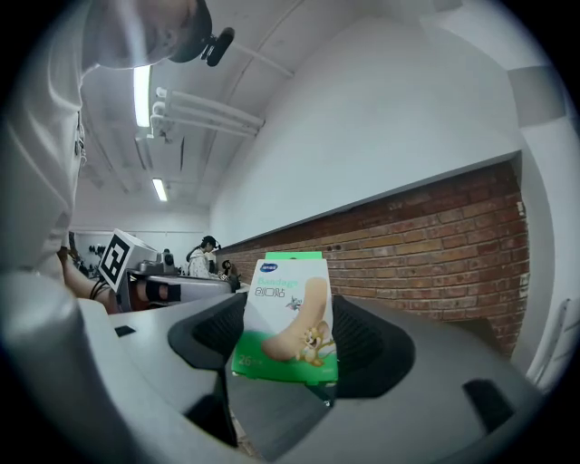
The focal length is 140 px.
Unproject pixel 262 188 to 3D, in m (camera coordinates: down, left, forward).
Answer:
(-0.447, 0.313, 1.433)

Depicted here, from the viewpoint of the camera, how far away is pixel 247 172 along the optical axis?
176.4 cm

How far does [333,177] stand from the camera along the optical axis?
2.520ft

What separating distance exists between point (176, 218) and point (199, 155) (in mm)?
2612

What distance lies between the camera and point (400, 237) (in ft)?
1.975

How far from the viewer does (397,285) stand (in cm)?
59.4

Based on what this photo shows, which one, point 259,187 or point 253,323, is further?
point 259,187

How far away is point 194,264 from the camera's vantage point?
54.10 inches

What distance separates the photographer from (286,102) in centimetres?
113.0

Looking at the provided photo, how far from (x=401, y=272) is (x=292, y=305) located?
0.775 m

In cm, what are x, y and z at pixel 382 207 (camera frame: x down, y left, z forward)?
(-12.8, -50.7, 67.1)

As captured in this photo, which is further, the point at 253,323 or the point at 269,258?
the point at 269,258

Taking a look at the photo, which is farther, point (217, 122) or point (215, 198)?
point (215, 198)

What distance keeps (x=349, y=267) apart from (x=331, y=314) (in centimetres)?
83.0

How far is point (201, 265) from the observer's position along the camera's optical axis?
54.87 inches

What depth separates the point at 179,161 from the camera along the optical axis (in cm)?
204.4

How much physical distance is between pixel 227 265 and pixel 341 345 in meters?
2.842

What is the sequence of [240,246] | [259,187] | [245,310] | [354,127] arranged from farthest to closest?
[240,246]
[259,187]
[354,127]
[245,310]

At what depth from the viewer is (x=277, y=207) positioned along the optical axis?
1205 mm

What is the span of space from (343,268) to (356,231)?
0.858 ft

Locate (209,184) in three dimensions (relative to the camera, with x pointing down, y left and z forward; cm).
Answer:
(-119.8, 212.9, 318.2)

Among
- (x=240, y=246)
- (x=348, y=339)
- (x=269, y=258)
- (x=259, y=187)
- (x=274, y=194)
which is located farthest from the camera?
(x=240, y=246)

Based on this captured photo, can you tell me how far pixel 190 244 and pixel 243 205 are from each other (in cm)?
322.7
